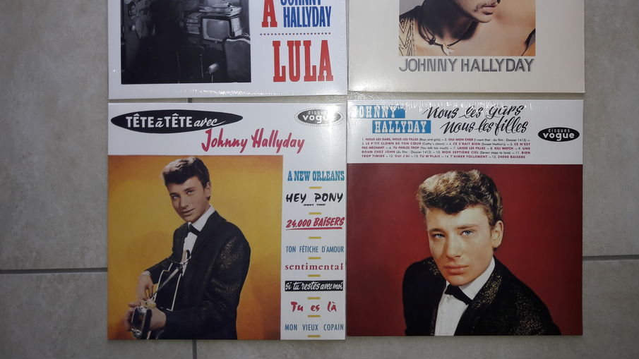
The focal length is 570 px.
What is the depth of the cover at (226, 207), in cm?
76.2
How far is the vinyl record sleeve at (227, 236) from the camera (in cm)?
76.2
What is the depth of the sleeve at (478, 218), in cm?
76.4
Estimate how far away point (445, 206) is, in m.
0.762
